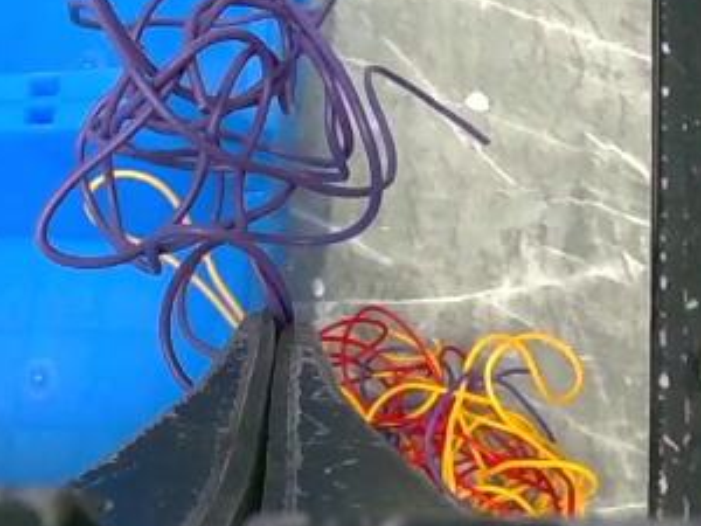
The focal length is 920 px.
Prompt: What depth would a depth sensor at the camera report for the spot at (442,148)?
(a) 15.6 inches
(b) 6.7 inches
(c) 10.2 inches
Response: a

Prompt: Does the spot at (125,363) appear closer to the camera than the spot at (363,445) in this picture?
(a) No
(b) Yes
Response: a

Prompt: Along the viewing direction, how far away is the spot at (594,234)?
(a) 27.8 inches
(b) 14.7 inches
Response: b

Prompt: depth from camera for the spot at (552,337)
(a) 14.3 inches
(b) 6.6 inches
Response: a

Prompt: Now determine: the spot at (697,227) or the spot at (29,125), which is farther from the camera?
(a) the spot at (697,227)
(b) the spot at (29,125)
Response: a

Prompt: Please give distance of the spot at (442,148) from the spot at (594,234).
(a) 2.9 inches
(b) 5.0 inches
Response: a

